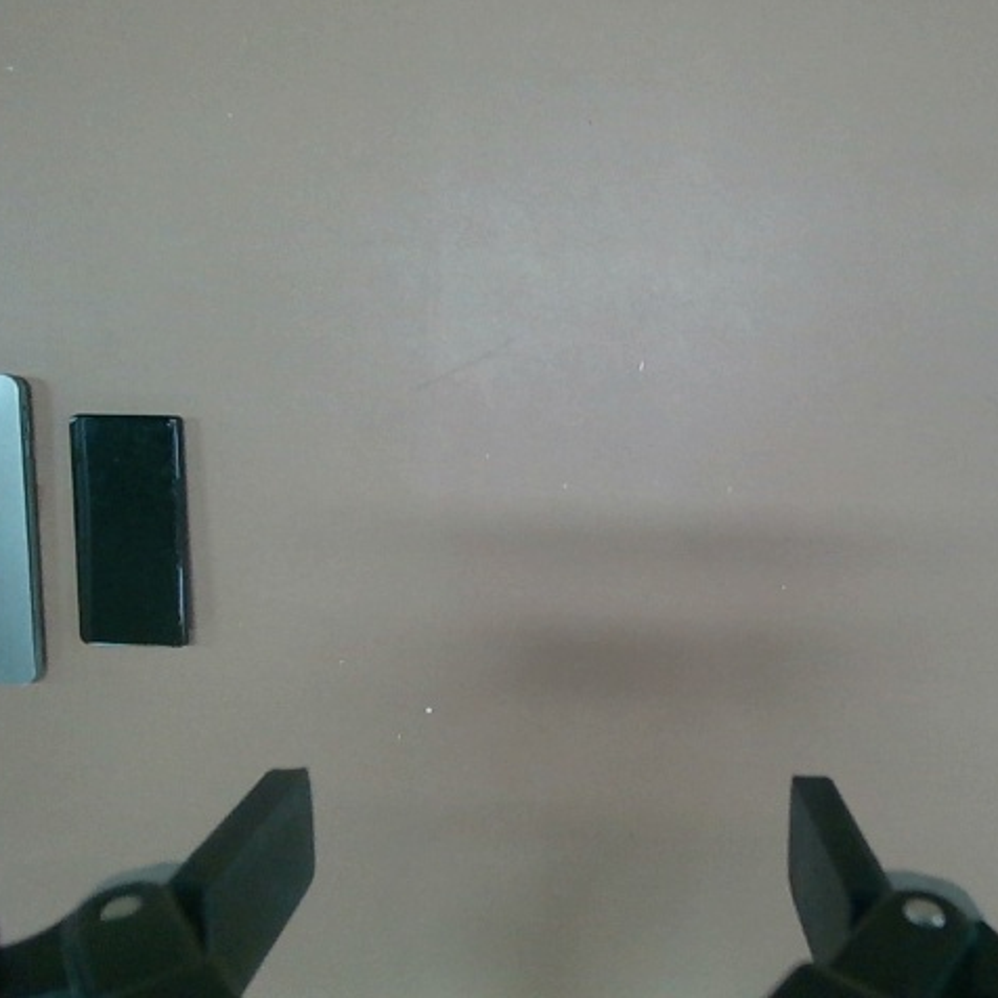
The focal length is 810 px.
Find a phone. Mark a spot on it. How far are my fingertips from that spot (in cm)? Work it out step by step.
Where the fingertips would meet: pixel (559, 793), depth ≈ 16.4 cm
Phone: pixel (131, 495), depth ≈ 54.2 cm
Ahead = object depth - fingertip depth = 54.2 - 16.4 = 37.8 cm
Right of the fingertips ≈ -31.4 cm
Down from the fingertips ≈ -6.1 cm
Straight-line distance = √(ahead² + right² + down²) = √(37.8² + (-31.4)² + (-6.1)²) = 49.5 cm
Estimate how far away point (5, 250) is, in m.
0.528
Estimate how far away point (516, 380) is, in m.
0.536
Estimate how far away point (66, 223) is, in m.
0.525
